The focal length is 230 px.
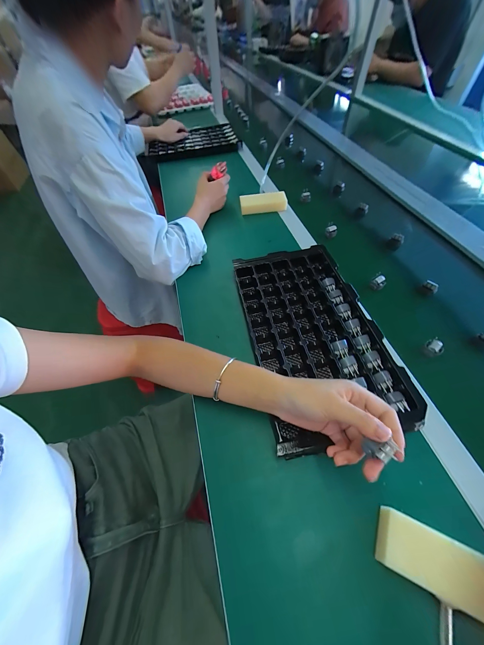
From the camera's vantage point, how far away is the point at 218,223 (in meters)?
0.634

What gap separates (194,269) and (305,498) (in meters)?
0.444

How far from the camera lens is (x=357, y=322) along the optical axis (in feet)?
1.273

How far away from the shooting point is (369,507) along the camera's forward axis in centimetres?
27.2

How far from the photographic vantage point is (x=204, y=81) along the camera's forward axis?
131.8cm

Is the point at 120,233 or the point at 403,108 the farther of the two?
the point at 403,108

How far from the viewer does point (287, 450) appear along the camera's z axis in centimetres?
28.3

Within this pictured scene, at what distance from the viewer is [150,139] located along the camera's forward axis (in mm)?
832

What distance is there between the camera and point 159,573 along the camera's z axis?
1.123 ft

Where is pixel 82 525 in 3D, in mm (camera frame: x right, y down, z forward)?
(-211, 269, 306)

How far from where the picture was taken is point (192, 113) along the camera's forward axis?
1168 millimetres

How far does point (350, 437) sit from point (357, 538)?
0.108 meters

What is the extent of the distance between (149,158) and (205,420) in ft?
3.063

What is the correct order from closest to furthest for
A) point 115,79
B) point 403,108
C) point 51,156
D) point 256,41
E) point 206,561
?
point 206,561, point 51,156, point 115,79, point 403,108, point 256,41

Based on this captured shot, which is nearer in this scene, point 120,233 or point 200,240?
point 120,233

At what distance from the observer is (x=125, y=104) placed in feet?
3.288

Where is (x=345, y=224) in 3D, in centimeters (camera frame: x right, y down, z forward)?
(27.3, -25.9, 61.1)

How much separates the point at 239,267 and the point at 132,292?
405 mm

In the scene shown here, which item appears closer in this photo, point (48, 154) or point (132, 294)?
point (48, 154)

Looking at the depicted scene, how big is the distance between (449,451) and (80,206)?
2.294 feet

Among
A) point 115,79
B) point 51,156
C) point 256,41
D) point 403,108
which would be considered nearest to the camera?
point 51,156

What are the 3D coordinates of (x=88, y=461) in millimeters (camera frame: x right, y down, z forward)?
(-245, 222, 367)

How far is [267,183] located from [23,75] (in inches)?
21.29
